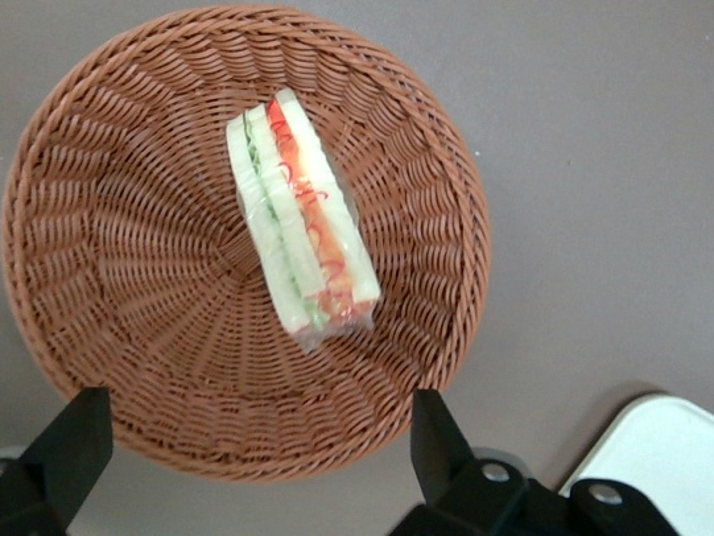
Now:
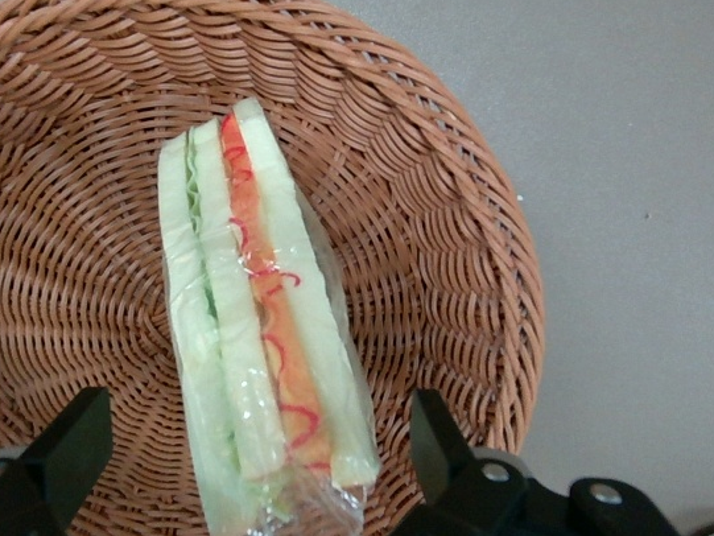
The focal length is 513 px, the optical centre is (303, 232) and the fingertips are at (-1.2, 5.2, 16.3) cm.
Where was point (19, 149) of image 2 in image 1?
[123, 132]
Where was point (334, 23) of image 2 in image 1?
[341, 36]
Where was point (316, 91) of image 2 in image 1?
[330, 82]
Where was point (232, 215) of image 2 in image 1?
[281, 161]
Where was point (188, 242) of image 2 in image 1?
[253, 179]
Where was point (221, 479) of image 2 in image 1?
[289, 300]
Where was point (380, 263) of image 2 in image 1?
[379, 201]
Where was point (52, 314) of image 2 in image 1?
[146, 250]
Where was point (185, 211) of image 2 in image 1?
[249, 162]
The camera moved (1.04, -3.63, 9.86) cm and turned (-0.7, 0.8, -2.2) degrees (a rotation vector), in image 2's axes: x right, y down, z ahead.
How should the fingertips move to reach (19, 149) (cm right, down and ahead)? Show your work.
In image 1: (123, 132)
Lens distortion: small
With the camera's turn undone = (123, 132) rotated by (0.7, -0.8, 2.2) degrees = (119, 118)
Disparity in x = 119 − 19 = 100 px
Pixels from centre = 119 − 303 = -184 px
Depth = (focal length × move right − pixels from centre × move ahead) ÷ disparity = (513 × 1.04 − (-184) × 9.86) ÷ 100 = (533.52 − (-1814.24)) ÷ 100 = 2347.76 ÷ 100 = 23.5 cm
Right of the camera = (x − centre x) × depth ÷ focal length = (19 − 303) × 23.5 ÷ 513 = -13.0 cm
Down from the camera = (y − centre y) × depth ÷ focal length = (149 − 232) × 23.5 ÷ 513 = -3.8 cm
From the fingertips = (right, down, depth) − fingertips = (-13.0, -3.8, 23.5) − (-1.2, 5.2, 16.3) = (-11.8, -9.0, 7.2) cm
Would the fingertips close on that exact spot? no
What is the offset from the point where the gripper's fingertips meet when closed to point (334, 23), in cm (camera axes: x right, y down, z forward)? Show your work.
In image 1: (341, 36)
Lens distortion: small
With the camera's turn undone = (341, 36) rotated by (0.7, -0.8, 2.2) degrees = (342, 30)
Disparity in x = 342 − 334 = 8 px, too small to triangulate
Depth ≈ 17.7 cm
Right of the camera = (x − centre x) × depth ÷ focal length = (334 − 303) × 17.7 ÷ 513 = 1.1 cm
Down from the camera = (y − centre y) × depth ÷ focal length = (23 − 232) × 17.7 ÷ 513 = -7.2 cm
From the fingertips = (right, down, depth) − fingertips = (1.1, -7.2, 17.7) − (-1.2, 5.2, 16.3) = (2.3, -12.4, 1.4) cm
Would the fingertips close on that exact spot? no
